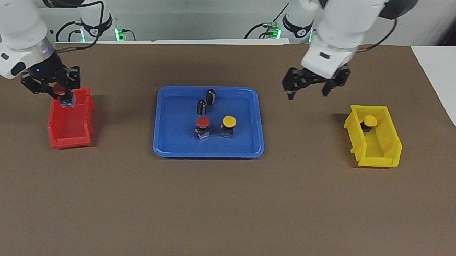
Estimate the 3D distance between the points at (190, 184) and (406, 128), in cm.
72.8
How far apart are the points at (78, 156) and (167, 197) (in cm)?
30.0
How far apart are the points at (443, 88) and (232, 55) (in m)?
0.758
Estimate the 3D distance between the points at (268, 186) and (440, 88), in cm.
76.3
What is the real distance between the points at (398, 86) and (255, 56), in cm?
51.6
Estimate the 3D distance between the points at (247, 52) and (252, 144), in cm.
39.8
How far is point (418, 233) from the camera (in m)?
0.847
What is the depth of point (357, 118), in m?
0.969
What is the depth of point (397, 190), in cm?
91.8
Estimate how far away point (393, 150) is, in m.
0.942
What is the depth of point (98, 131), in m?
1.011
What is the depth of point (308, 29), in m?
1.305
